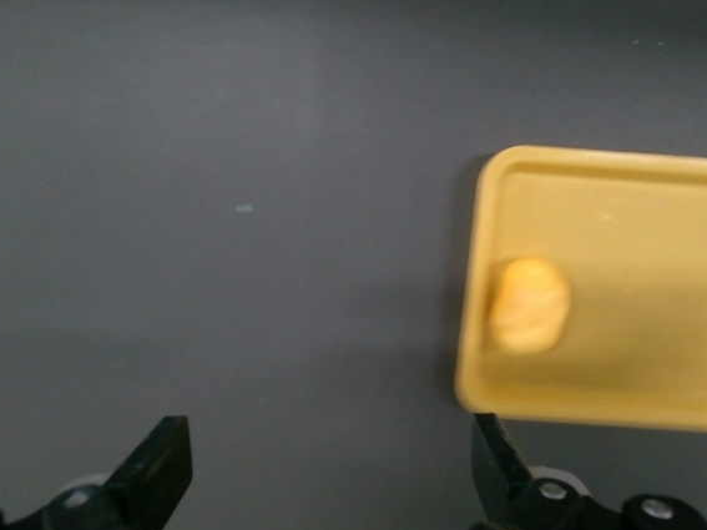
Can you estimate how far the tray at pixel <658, 222> is from point <334, 125> in cm?
32.6

Please tell me the depth of the tray at pixel <658, 222> as seen from the camera. [cm]
45.8

Depth of point <539, 232> from the viewer in cm?
46.4

Is point <461, 186> in excess of 30 cm from the lens? (Y/N)
Y

At what distance from the camera does point <631, 333> appear in cm?
47.9

I need to know if point <422, 276> is closer than 100 cm to the camera. (Y/N)
Y

